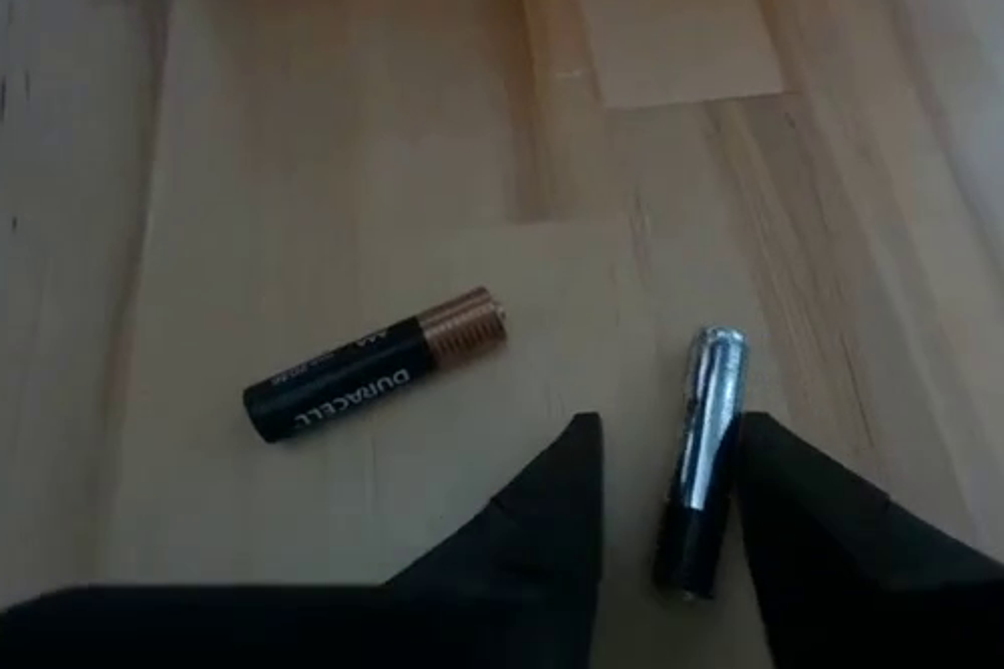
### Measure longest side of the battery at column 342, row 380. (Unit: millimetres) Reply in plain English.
The longest visible dimension of the battery at column 342, row 380 is 40mm.

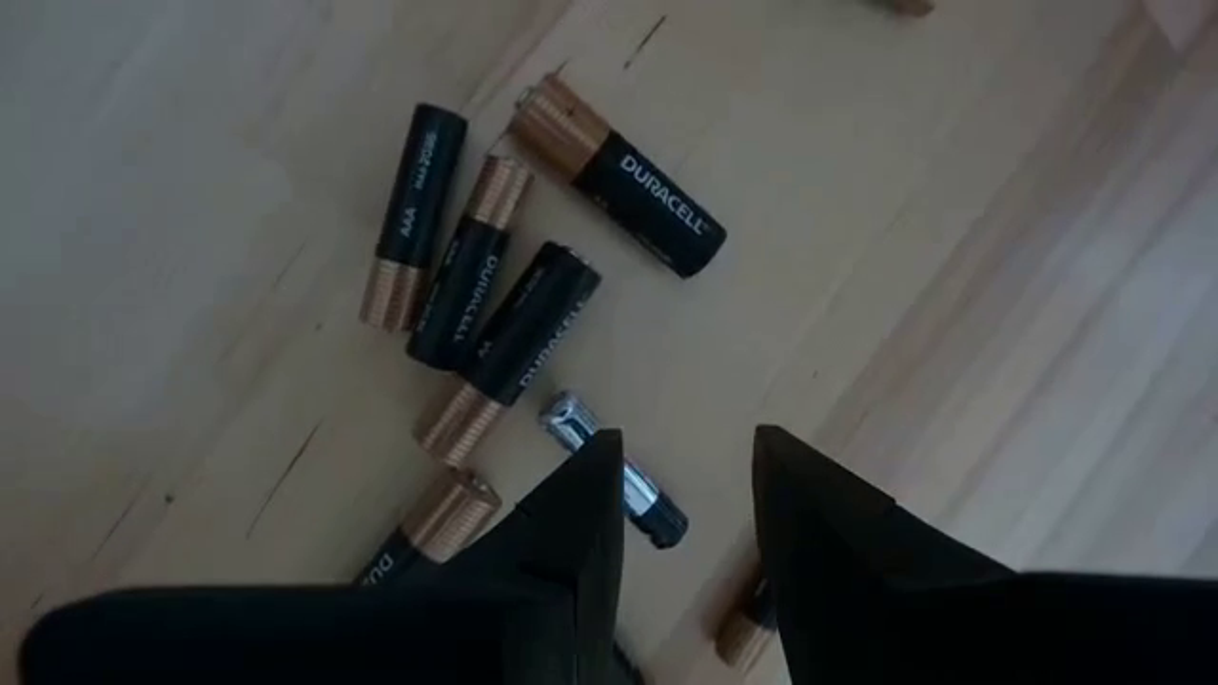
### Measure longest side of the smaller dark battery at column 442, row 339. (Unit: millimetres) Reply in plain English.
The longest visible dimension of the smaller dark battery at column 442, row 339 is 43mm.

